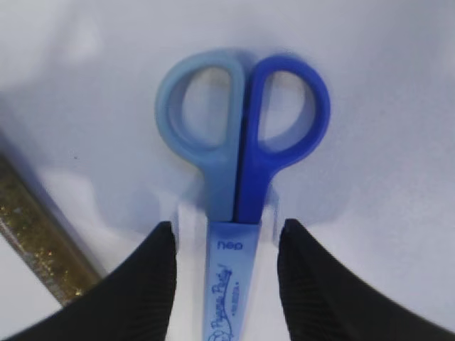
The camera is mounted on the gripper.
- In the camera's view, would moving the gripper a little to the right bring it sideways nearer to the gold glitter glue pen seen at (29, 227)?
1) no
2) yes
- 1) no
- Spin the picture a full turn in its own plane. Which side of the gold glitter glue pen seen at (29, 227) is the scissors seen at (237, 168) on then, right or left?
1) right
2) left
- 1) right
